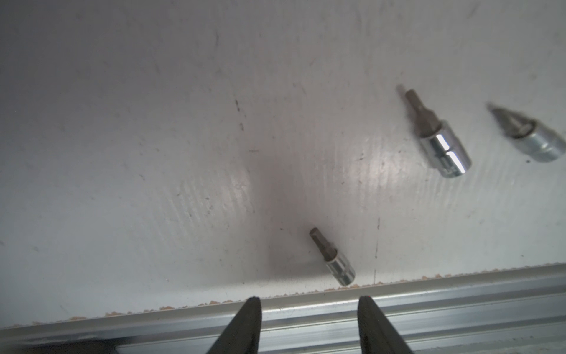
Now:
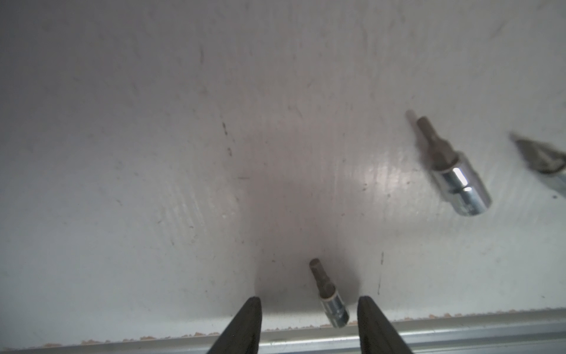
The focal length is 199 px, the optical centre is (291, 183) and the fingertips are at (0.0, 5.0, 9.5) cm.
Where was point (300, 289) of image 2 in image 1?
[306, 255]
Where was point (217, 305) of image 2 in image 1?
[231, 273]
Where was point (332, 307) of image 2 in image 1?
[337, 266]
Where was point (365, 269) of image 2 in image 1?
[364, 234]
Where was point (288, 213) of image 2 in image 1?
[294, 183]
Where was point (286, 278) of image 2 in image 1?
[293, 245]
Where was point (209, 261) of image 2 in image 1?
[223, 231]
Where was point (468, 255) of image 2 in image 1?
[455, 217]
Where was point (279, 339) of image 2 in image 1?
[287, 304]
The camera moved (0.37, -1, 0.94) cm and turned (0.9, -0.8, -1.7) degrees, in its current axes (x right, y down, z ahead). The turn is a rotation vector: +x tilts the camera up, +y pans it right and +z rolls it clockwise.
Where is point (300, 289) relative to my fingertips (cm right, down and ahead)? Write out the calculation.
Same point in image 1: (306, 255)
Lens distortion: small
With the camera's turn undone = (306, 255) rotated by (-0.9, 0.8, 1.7) degrees = (307, 259)
Shift in y = 259 - 289 = -30 px
Pixels from centre = 259 - 183 = 76 px
Depth = (focal length * move down - pixels from centre * move ahead) / shift = (199 * (-1) - 76 * 0.94) / (-30) = (-199 - 71.44) / (-30) = -270.44 / (-30) = 9.0 cm
Right of the camera ~ 0.4 cm
Down from the camera ~ 4.5 cm
From the fingertips = (right, down, depth) - fingertips = (0.4, 4.5, 9.0) - (0.0, 5.0, 9.5) = (0.4, -0.5, -0.5) cm
Is that point where the fingertips would close? yes
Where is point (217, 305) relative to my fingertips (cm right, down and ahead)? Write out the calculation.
Same point in image 1: (231, 273)
Lens distortion: small
With the camera's turn undone = (231, 273) rotated by (-0.9, 0.8, 1.7) degrees = (231, 275)
Shift in y = 275 - 305 = -30 px
Pixels from centre = 275 - 183 = 92 px
Depth = (focal length * move down - pixels from centre * move ahead) / shift = (199 * (-1) - 92 * 0.94) / (-30) = (-199 - 86.48) / (-30) = -285.48 / (-30) = 9.5 cm
Right of the camera ~ -3.6 cm
Down from the camera ~ 5.5 cm
From the fingertips = (right, down, depth) - fingertips = (-3.6, 5.5, 9.5) - (0.0, 5.0, 9.5) = (-3.6, 0.5, 0.0) cm
Is that point where the fingertips would close? maybe
